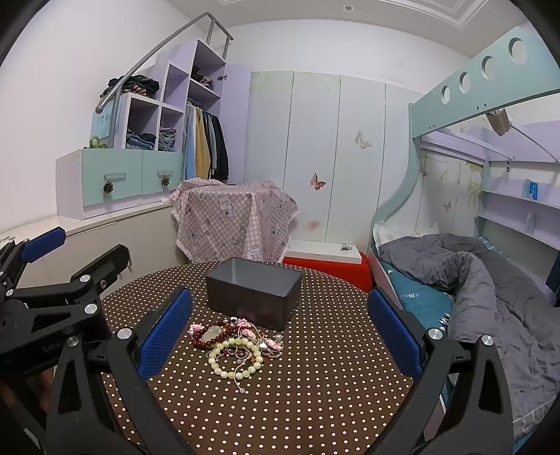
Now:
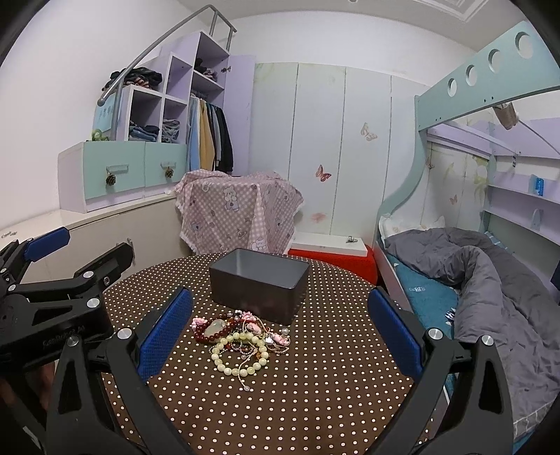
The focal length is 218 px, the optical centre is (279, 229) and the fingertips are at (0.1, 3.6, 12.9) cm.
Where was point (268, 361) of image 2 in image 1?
[262, 364]
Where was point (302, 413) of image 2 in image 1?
[295, 413]
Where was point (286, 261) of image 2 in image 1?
[280, 270]
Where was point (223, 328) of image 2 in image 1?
[219, 334]
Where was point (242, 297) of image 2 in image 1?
[238, 304]
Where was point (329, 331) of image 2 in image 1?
[321, 337]
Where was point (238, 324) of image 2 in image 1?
[234, 331]
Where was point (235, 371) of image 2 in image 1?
[231, 374]
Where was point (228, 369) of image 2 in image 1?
[224, 372]
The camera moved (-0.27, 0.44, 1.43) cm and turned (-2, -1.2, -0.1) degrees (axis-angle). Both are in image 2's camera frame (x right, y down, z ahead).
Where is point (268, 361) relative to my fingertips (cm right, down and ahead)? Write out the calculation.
In image 1: (262, 364)
Lens distortion: too large to triangulate
Depth ≈ 22.7 cm
Right of the camera ≈ -1.4 cm
Down from the camera ≈ 15.9 cm
From the fingertips = (right, down, depth) - fingertips = (-1.4, 15.9, 22.7) - (0.1, 3.6, 12.9) = (-1.5, 12.3, 9.8) cm
Between the fingers? no
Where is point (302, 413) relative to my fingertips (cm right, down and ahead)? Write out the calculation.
In image 1: (295, 413)
Lens distortion: too large to triangulate
Depth ≈ 15.6 cm
Right of the camera ≈ 2.2 cm
Down from the camera ≈ 18.2 cm
From the fingertips = (right, down, depth) - fingertips = (2.2, 18.2, 15.6) - (0.1, 3.6, 12.9) = (2.1, 14.6, 2.7) cm
Between the fingers? no
